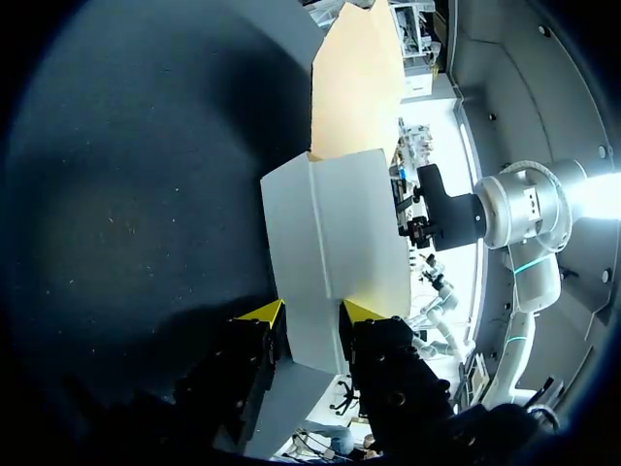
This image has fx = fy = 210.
Q: please estimate depth for the spot at pixel x=245, y=93
[1] 4.1 cm [2] 11.8 cm [3] 6.9 cm
A: [2]
Q: If you measured from the camera, would the spot at pixel x=205, y=183 or the spot at pixel x=435, y=276 be closer?
[1] the spot at pixel x=205, y=183 [2] the spot at pixel x=435, y=276
A: [1]
Q: Let me check the distance from the spot at pixel x=472, y=166 to the spot at pixel x=443, y=75.
[1] 235.1 cm [2] 495.4 cm
A: [1]
Q: Which one is closer to the lens, the spot at pixel x=339, y=163 or the spot at pixel x=443, y=75, in this image?
[1] the spot at pixel x=339, y=163 [2] the spot at pixel x=443, y=75
A: [1]
Q: What depth would a depth sensor at the camera report for the spot at pixel x=168, y=124?
[1] 7.0 cm [2] 3.2 cm
A: [1]
Q: Tell me the distance between the camera and the spot at pixel x=472, y=166.
[1] 354.5 cm [2] 761.0 cm [3] 165.2 cm [4] 77.0 cm
A: [1]
